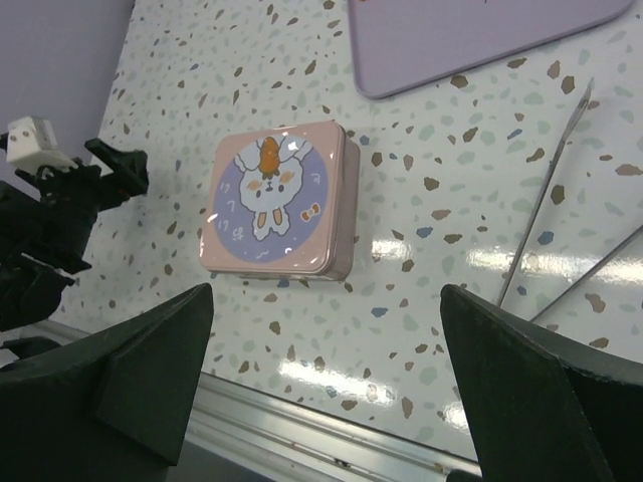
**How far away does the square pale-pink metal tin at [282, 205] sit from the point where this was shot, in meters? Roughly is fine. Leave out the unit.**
0.46

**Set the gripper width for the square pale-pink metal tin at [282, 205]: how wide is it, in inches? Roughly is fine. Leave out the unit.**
7

